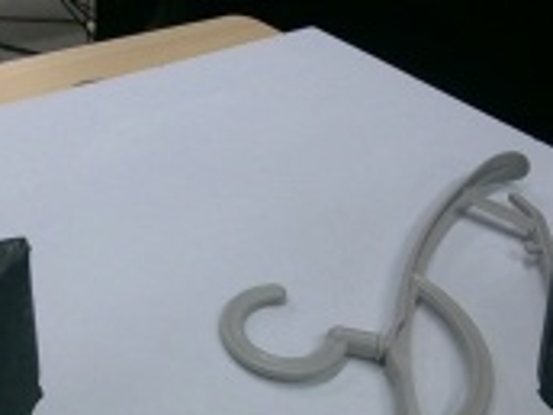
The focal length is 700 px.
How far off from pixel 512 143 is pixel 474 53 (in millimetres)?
515

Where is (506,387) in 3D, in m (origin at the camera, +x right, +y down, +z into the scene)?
(0.116, 0.092, 0.359)

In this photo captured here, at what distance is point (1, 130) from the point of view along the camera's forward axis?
0.46m

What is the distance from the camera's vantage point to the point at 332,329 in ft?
1.17

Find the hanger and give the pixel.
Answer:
(406, 326)

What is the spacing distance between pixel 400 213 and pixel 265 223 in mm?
97

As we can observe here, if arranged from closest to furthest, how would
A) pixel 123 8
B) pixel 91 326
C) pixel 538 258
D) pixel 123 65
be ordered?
pixel 91 326 < pixel 538 258 < pixel 123 65 < pixel 123 8

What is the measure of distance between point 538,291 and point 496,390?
0.09m

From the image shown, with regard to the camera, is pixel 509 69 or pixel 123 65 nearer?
pixel 123 65

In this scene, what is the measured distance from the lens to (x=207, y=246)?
15.90 inches

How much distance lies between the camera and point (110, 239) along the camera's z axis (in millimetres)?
391

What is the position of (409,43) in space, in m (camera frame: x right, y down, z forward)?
(0.214, -0.265, 1.154)

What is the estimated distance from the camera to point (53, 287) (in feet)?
1.15

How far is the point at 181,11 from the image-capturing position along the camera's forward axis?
154.1cm

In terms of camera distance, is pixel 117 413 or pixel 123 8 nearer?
pixel 117 413

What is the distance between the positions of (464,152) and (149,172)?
0.839 ft

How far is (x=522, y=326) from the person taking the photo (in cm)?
39.8

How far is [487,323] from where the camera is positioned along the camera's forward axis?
15.58 inches
